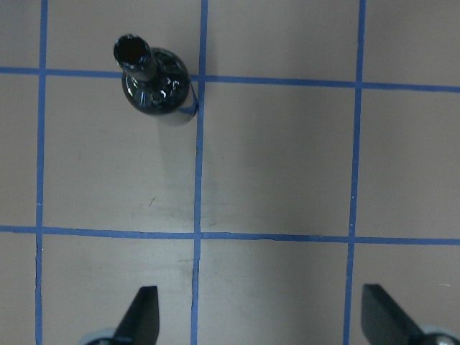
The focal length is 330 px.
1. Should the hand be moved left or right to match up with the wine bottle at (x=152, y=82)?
Left.
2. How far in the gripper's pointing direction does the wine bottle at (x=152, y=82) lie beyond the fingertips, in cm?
Around 16.8 centimetres.
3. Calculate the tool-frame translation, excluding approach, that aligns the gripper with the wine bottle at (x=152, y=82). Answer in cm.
8.8 centimetres left and 12.7 centimetres up.
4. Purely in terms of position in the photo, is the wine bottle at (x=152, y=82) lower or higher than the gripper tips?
Higher.
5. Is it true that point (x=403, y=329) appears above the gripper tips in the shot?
No.
